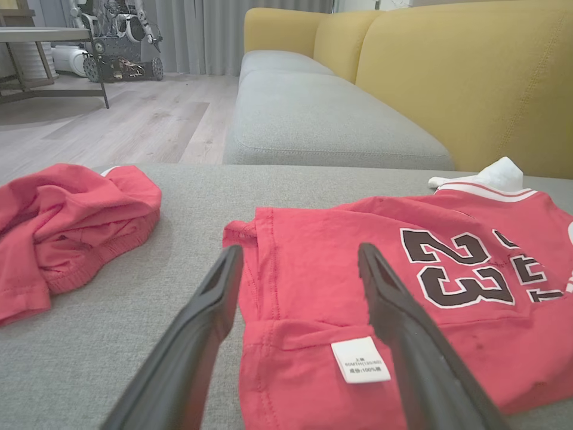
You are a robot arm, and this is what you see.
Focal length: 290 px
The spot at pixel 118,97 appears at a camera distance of 230.5 cm.
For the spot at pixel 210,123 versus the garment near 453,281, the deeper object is the spot at pixel 210,123.
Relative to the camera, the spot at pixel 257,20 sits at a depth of 257.7 cm.
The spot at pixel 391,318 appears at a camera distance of 7.6 cm.
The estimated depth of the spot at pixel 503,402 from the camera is 14.8 cm.
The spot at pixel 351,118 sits 76.6 cm from the camera.
